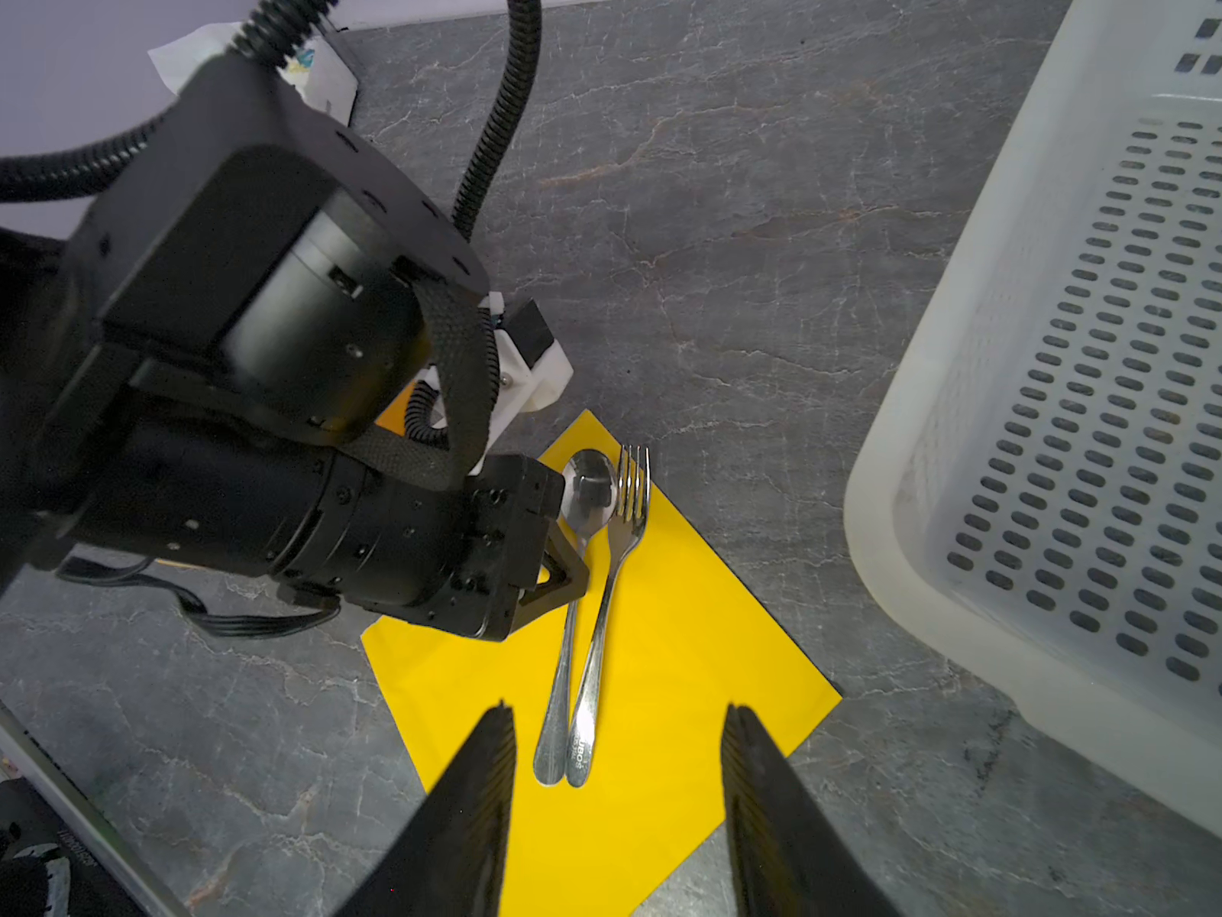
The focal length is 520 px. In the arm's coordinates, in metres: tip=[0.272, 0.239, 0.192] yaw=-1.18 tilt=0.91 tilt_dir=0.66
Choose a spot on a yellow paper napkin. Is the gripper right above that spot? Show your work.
Yellow paper napkin: pixel (702, 651)
Going straight down, the gripper lands at: (731, 695)
Offset right in the picture ≈ -0.013 m
Offset up in the picture ≈ 0.019 m
Picture right, in the arm's axes = (cos(yaw), sin(yaw)) = (cos(-1.18), sin(-1.18)) = (0.381, -0.925)
Picture up, in the arm's axes = (-sin(yaw), cos(yaw)) = (0.925, 0.381)
Move = offset right * picture right + offset up * picture up = -0.013 * (0.381, -0.925) + 0.019 * (0.925, 0.381) = (0.013, 0.019) m
Goal = tip + move = (0.272, 0.239) + (0.013, 0.019) = (0.285, 0.258) m
Distance to move = sqrt(0.013^2 + 0.019^2) = 0.023 m
Lined up (within 0.02 m)? 0.023 >= 0.02, so no
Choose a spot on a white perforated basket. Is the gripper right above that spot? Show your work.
White perforated basket: pixel (1099, 469)
Going straight down, the gripper lands at: (731, 695)
Offset right in the picture ≈ 0.170 m
Offset up in the picture ≈ 0.087 m
Picture right, in the arm's axes = (cos(yaw), sin(yaw)) = (cos(-1.18), sin(-1.18)) = (0.381, -0.925)
Picture up, in the arm's axes = (-sin(yaw), cos(yaw)) = (0.925, 0.381)
Move = offset right * picture right + offset up * picture up = 0.170 * (0.381, -0.925) + 0.087 * (0.925, 0.381) = (0.145, -0.124) m
Goal = tip + move = (0.272, 0.239) + (0.145, -0.124) = (0.417, 0.115) m
Distance to move = sqrt(0.145^2 + (-0.124)^2) = 0.191 m
Lined up (within 0.02 m)? 0.191 >= 0.02, so no
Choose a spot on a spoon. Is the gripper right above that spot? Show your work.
Spoon: pixel (589, 491)
Going straight down, the gripper lands at: (731, 695)
Offset right in the picture ≈ -0.072 m
Offset up in the picture ≈ 0.102 m
Picture right, in the arm's axes = (cos(yaw), sin(yaw)) = (cos(-1.18), sin(-1.18)) = (0.381, -0.925)
Picture up, in the arm's axes = (-sin(yaw), cos(yaw)) = (0.925, 0.381)
Move = offset right * picture right + offset up * picture up = -0.072 * (0.381, -0.925) + 0.102 * (0.925, 0.381) = (0.067, 0.105) m
Goal = tip + move = (0.272, 0.239) + (0.067, 0.105) = (0.339, 0.344) m
Distance to move = sqrt(0.067^2 + 0.105^2) = 0.125 m
Lined up (within 0.02 m)? 0.125 >= 0.02, so no
